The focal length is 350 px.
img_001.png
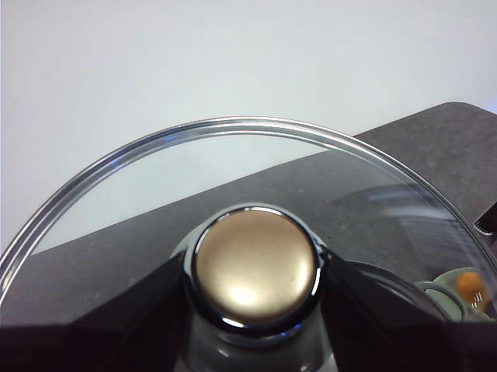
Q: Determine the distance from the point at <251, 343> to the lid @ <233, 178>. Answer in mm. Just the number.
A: 807
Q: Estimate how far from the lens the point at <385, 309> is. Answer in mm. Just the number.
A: 85
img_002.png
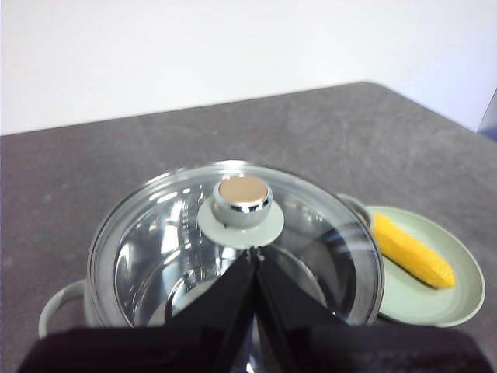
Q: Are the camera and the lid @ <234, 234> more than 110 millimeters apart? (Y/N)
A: Y
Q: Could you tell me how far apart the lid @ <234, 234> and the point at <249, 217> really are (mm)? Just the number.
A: 19
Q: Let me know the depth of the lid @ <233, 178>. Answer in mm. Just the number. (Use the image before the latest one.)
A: 901
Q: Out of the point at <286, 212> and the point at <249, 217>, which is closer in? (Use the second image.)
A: point at <249, 217>
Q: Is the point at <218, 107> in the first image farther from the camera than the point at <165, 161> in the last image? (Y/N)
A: Y
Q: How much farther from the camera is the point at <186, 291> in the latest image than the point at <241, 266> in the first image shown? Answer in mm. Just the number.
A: 224
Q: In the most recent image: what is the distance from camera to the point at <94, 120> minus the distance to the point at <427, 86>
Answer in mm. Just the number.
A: -450
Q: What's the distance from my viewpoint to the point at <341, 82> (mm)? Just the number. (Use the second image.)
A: 1004
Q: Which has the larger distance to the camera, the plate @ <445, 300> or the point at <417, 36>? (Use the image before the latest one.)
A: point at <417, 36>
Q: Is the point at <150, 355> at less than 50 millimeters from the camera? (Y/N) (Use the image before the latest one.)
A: N
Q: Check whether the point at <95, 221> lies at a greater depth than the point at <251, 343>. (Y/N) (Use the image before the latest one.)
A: Y
